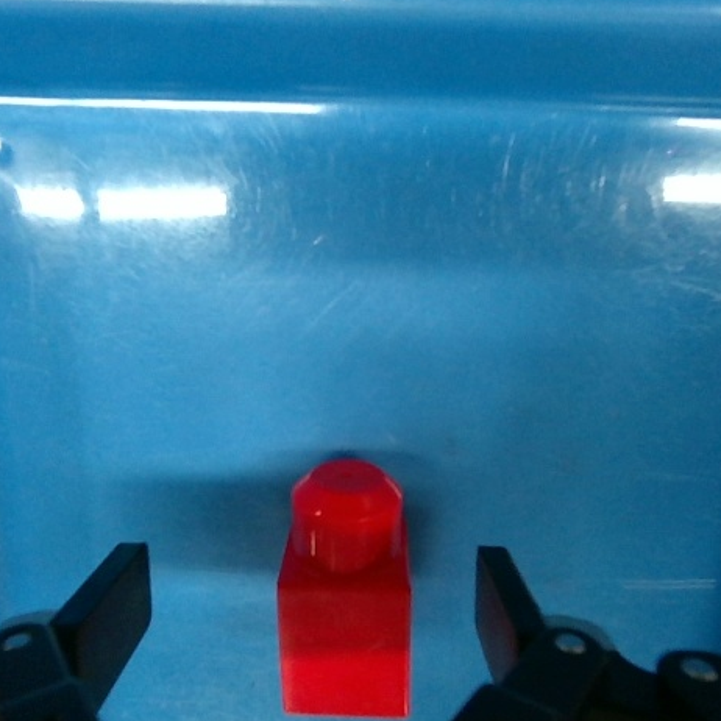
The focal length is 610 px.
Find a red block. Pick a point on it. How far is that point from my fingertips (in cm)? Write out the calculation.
Where the fingertips would meet: pixel (311, 586), depth ~ 16.4 cm
Red block: pixel (345, 632), depth ~ 13.6 cm
Forward = object depth - fingertip depth = 13.6 - 16.4 = -2.8 cm
Right of the fingertips ~ 0.9 cm
Down from the fingertips ~ 0.0 cm
Distance = sqrt(forward**2 + right**2 + down**2) = sqrt((-2.8)**2 + 0.9**2 + 0.0**2) = 2.9 cm
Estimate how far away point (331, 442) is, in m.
0.159
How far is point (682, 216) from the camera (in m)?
0.141
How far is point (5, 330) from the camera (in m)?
0.154
